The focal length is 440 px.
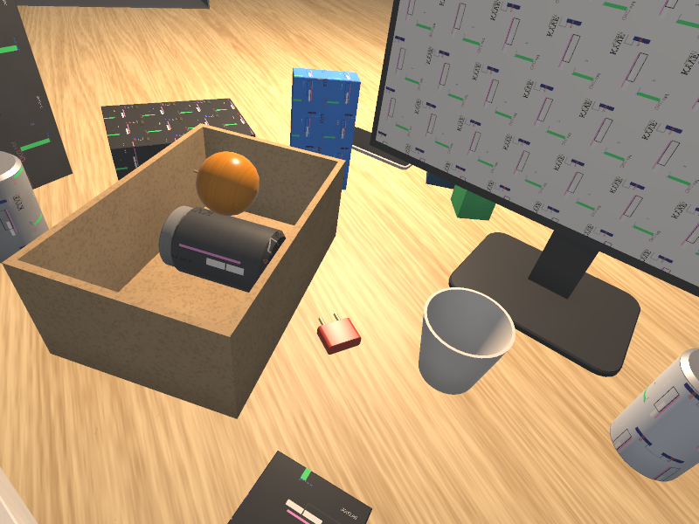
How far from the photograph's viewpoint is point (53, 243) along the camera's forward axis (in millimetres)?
387

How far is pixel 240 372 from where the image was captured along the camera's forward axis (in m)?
0.37

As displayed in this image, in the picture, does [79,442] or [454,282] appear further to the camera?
[454,282]

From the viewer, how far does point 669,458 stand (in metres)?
0.38

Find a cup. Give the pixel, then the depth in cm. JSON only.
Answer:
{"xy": [465, 332], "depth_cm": 47.7}

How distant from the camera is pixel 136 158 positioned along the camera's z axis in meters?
0.64

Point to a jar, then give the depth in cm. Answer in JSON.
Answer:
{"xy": [218, 246], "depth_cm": 47.1}

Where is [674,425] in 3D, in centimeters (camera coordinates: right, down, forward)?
(27.2, 13.7, 36.6)

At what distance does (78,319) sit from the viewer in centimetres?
37.2

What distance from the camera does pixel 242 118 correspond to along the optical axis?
0.74 metres

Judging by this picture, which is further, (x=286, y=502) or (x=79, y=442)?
(x=79, y=442)

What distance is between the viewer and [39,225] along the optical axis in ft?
1.69

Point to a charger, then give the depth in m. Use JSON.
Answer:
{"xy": [338, 334], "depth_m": 0.473}

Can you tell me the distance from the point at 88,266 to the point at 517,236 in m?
0.58

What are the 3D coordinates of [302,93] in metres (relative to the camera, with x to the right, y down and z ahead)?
(-0.064, -0.232, 0.603)

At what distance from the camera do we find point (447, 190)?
0.76 metres

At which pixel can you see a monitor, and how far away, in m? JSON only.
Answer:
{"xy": [557, 148], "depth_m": 0.481}

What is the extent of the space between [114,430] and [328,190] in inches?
12.47

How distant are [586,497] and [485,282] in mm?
262

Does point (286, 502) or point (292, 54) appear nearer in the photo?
point (286, 502)

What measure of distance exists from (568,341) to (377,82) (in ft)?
2.77
